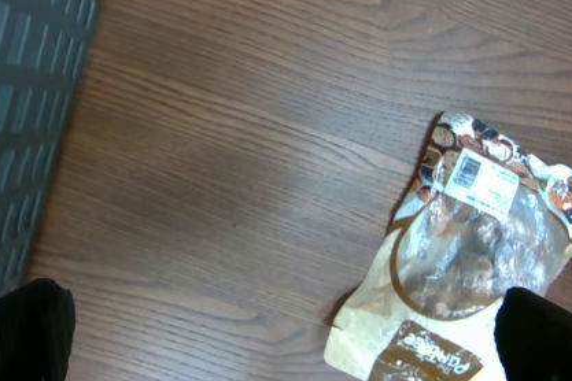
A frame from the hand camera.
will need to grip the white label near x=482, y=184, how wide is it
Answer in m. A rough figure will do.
0.05 meters
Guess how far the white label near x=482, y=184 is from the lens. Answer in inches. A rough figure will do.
14 inches
